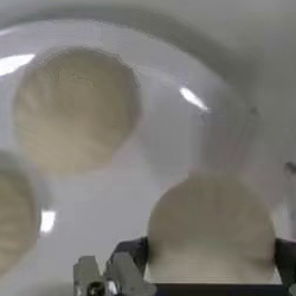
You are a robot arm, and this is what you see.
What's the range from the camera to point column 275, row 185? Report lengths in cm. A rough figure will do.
Estimated at 33 cm.

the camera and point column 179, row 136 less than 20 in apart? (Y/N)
Y.

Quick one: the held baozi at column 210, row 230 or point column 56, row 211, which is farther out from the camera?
I think point column 56, row 211.

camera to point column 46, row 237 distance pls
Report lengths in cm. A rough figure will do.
Depth: 32 cm.

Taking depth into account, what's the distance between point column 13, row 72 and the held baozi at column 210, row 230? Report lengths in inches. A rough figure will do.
Approximately 8 in.

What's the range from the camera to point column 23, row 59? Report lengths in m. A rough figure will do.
It's roughly 0.30 m from the lens.

